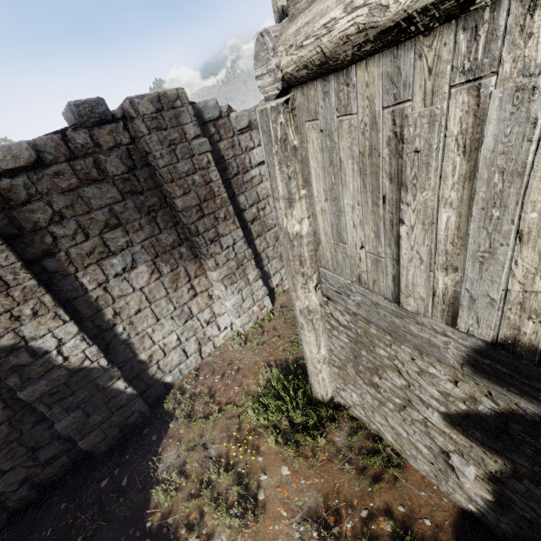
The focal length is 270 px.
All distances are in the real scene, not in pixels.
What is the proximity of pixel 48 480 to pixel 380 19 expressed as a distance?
885cm

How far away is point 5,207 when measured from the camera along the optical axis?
180 inches

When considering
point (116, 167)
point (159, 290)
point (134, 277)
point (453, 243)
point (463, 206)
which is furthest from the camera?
point (159, 290)

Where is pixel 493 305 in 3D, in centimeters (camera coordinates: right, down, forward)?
(151, 24, 183)

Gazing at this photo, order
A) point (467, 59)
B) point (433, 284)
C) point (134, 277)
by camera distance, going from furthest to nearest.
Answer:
1. point (134, 277)
2. point (433, 284)
3. point (467, 59)

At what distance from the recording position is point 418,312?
7.69 ft

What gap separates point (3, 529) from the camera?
16.9ft

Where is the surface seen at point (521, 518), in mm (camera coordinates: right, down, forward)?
(2355, 2323, 2533)

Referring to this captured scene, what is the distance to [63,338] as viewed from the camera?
508 cm

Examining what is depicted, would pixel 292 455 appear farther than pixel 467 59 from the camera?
Yes

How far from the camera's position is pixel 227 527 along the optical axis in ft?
13.3

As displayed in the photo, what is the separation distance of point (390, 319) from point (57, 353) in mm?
5787

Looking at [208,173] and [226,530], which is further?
[208,173]

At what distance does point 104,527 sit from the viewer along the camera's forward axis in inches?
183

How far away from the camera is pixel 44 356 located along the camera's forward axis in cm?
493

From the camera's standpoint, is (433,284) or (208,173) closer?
(433,284)

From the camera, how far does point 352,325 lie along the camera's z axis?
3.53 m

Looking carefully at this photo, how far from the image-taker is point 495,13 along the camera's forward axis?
1301 millimetres

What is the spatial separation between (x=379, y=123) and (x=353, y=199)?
70 cm

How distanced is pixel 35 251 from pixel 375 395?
624 cm

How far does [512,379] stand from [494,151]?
5.13ft

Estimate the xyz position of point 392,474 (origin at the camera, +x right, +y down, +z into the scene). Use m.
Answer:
(1.75, 2.93, 3.88)

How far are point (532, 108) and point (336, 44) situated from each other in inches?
51.6
